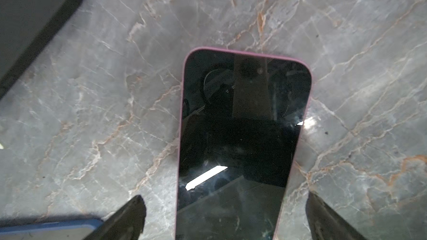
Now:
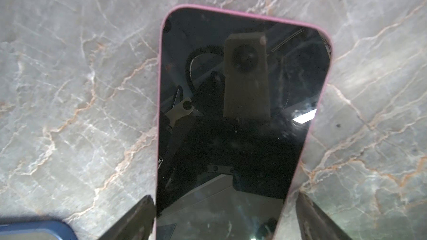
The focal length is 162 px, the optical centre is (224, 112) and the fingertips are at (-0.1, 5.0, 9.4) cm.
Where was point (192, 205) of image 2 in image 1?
[206, 202]
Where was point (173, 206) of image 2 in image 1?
[190, 203]
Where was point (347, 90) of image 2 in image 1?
[330, 103]
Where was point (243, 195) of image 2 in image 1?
[250, 192]
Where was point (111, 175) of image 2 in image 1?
[142, 178]
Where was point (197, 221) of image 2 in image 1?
[210, 216]
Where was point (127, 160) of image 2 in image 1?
[155, 165]
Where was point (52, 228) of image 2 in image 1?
[93, 224]
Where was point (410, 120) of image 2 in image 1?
[387, 126]
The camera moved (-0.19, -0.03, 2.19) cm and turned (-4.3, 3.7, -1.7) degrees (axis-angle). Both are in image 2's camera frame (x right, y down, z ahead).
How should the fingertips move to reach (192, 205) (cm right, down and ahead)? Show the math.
Match in image 1: (206, 202)
Lens distortion: small
Corrected for the turn = (206, 202) rotated by (4.3, -3.7, 1.7) degrees = (194, 187)
Disparity in y = 187 − 205 = -18 px
Pixels from centre = 187 − 112 = 75 px
Depth = (focal length × move down − pixels from centre × move ahead) ÷ disparity = (162 × (-0.03) − 75 × 2.19) ÷ (-18) = (-4.86 − 164.25) ÷ (-18) = -169.11 ÷ (-18) = 9.4 cm
Right of the camera ≈ -1.9 cm
Down from the camera ≈ 5.1 cm
From the fingertips = (right, down, depth) − fingertips = (-1.9, 5.1, 9.4) − (-0.1, 5.0, 9.4) = (-1.8, 0.1, 0.0) cm
Would closing now pinch that exact spot? yes
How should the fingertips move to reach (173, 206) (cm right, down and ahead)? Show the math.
Match in image 1: (190, 203)
Lens distortion: small, but non-square pixels can throw off triangulation
Estimated depth ≈ 9.7 cm
Right of the camera ≈ -3.1 cm
Down from the camera ≈ 5.3 cm
From the fingertips = (right, down, depth) − fingertips = (-3.1, 5.3, 9.7) − (-0.1, 5.0, 9.4) = (-3.0, 0.3, 0.3) cm
Would closing now pinch that exact spot? maybe
